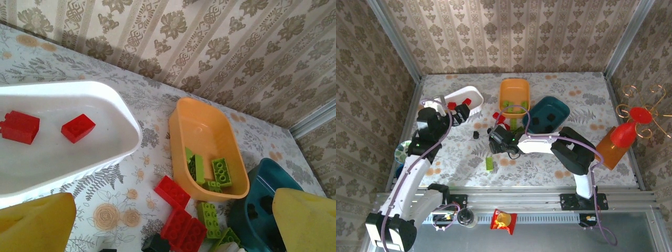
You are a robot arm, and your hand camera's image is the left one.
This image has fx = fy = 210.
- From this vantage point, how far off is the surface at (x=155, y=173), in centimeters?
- About 40.7 centimeters.
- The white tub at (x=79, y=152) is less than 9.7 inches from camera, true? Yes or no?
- No.
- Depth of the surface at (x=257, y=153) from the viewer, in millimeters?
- Somewhere near 642 millimeters.
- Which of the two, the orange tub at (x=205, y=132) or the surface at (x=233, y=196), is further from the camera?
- The orange tub at (x=205, y=132).
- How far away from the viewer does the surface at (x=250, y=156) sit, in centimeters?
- That's 61.1 centimeters.
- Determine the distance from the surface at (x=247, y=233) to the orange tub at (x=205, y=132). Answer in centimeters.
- Approximately 26.7 centimeters.
